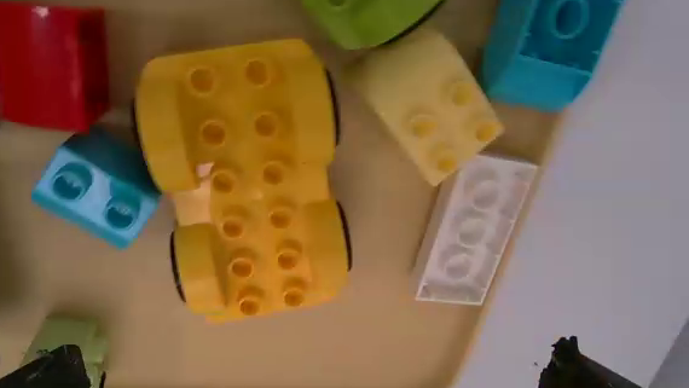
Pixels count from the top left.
How much does the white block at 478,208 measure along its longest side? Roughly is fine.
roughly 64 mm

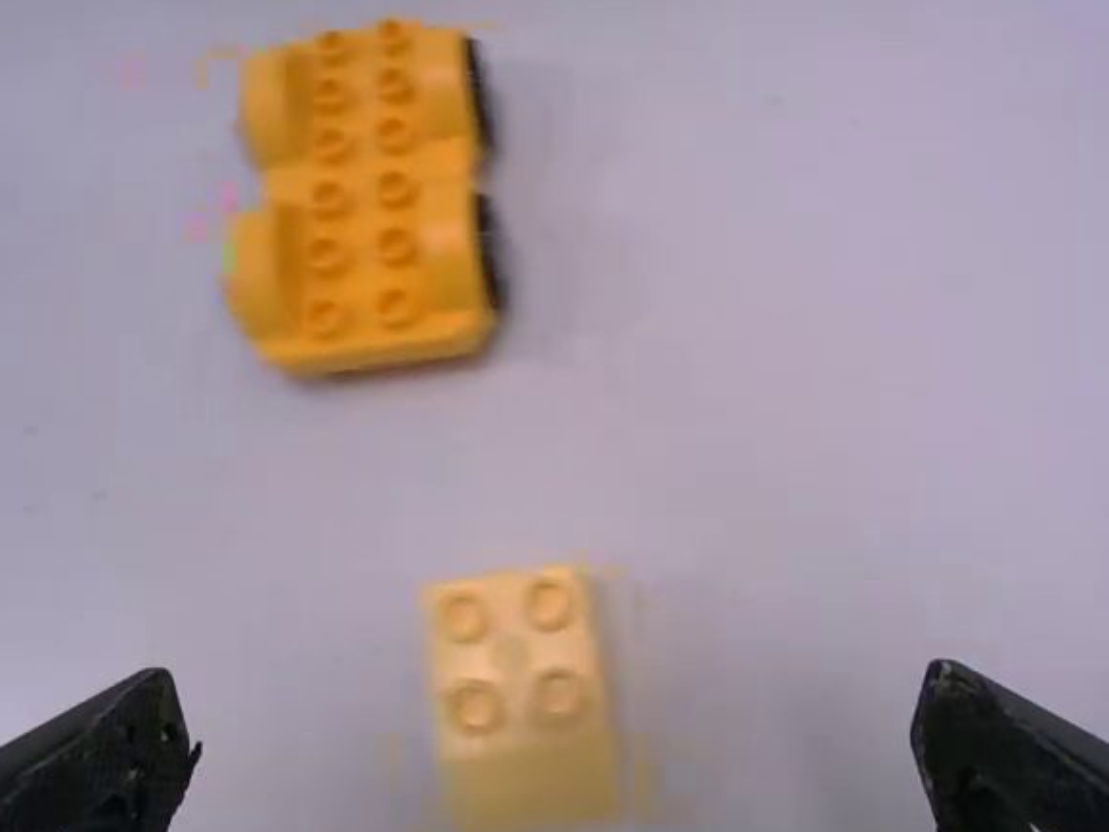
How much does the paler yellow block at 524,733 measure along its longest side? Roughly is fine.
roughly 48 mm

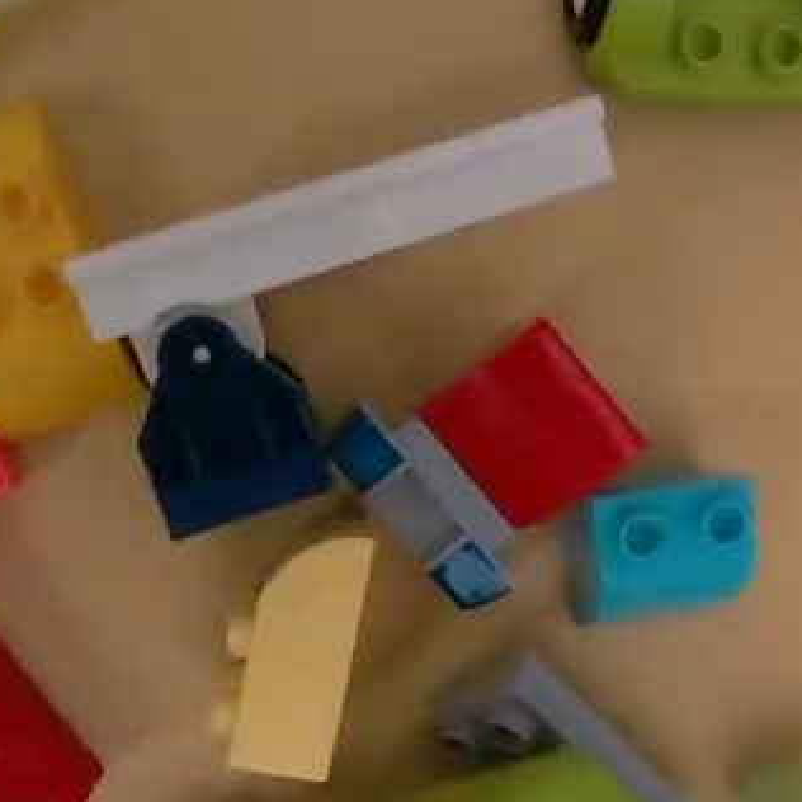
How much does the blue block at 653,549 measure along its longest side? Roughly is fine.
roughly 39 mm

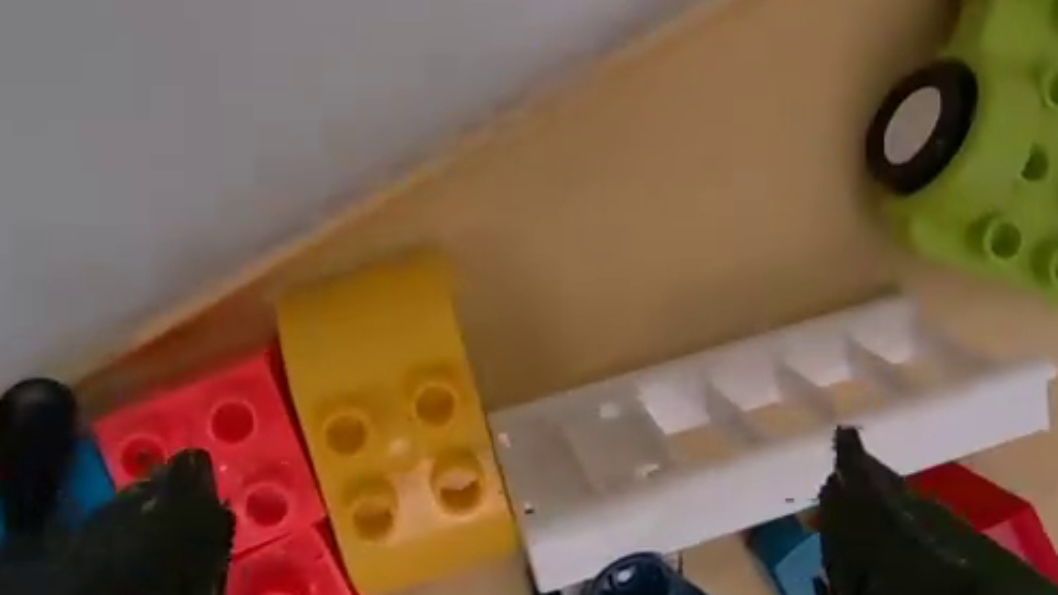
How much does the yellow block at 380,383 measure along its longest side? Roughly is fine.
roughly 59 mm

